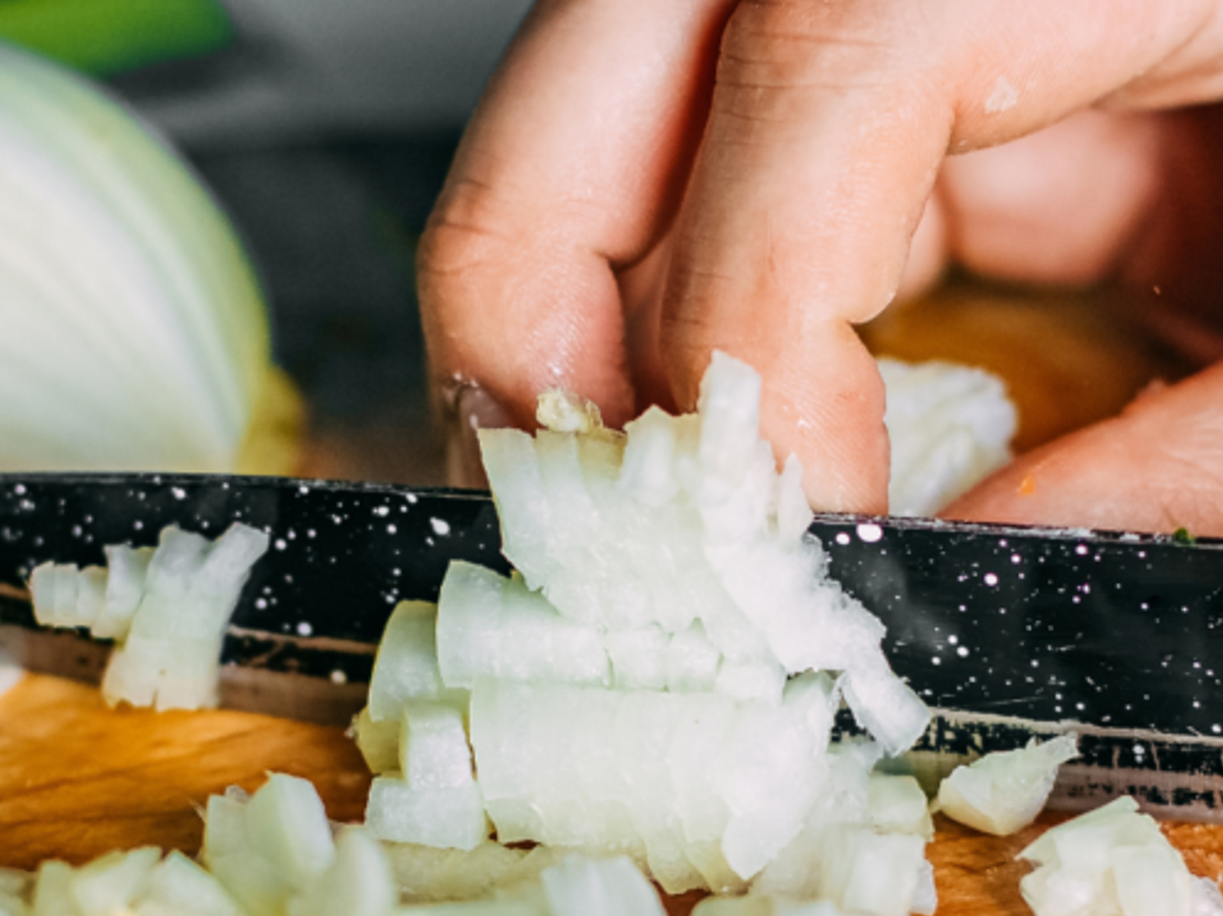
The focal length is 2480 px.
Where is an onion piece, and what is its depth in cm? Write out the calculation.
Location: (156, 611)
Endpoints: (43, 624), (242, 592)
Size in the image = √((242 - 43)² + (624 - 592)²) = 202 px
True size ≈ 1.9 cm
Distance from the camera = focal length × true size / size in the image = 2480 × 1.9 / 202 = 23.3 cm
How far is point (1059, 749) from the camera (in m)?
0.215
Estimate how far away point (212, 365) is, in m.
0.279
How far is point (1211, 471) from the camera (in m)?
0.228
